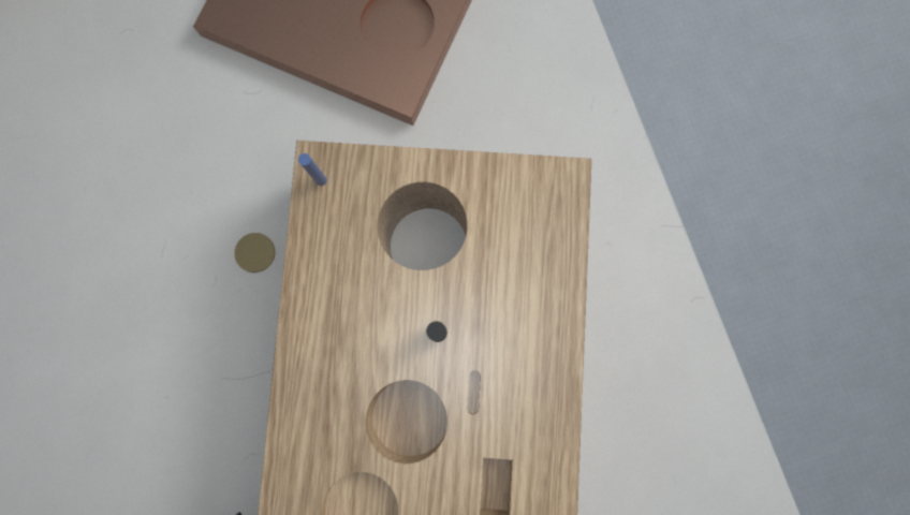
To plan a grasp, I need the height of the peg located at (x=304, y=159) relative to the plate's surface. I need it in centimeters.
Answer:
3.7
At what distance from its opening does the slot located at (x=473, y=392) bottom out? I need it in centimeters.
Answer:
0.7
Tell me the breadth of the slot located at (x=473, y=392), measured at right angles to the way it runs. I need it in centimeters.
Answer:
0.6
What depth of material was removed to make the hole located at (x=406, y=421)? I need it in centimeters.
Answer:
2.6
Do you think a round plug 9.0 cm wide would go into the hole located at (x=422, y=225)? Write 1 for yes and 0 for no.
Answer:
0
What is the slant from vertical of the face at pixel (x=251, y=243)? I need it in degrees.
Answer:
90
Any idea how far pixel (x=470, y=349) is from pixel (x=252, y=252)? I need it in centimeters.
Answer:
15.0
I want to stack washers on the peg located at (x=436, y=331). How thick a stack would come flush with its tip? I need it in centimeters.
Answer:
1.8
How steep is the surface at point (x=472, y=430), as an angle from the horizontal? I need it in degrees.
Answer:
0
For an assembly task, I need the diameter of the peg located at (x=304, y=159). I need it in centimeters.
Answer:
0.6
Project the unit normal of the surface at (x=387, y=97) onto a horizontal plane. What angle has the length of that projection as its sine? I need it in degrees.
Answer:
0
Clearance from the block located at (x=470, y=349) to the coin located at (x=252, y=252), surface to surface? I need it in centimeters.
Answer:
2.2
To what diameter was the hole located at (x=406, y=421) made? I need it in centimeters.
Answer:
3.9
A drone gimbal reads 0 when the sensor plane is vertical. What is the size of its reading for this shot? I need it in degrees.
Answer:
82
